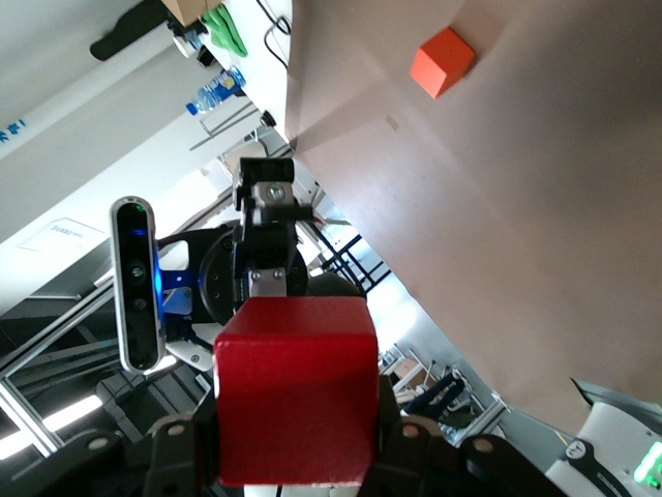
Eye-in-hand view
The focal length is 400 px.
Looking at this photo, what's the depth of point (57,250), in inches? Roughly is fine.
103 inches.
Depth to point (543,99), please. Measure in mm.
433 millimetres.
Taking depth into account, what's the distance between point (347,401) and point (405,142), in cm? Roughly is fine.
67 centimetres.
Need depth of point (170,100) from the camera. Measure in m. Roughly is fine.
2.36 metres.
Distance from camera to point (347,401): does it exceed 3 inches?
Yes.
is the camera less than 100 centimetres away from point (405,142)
Yes.
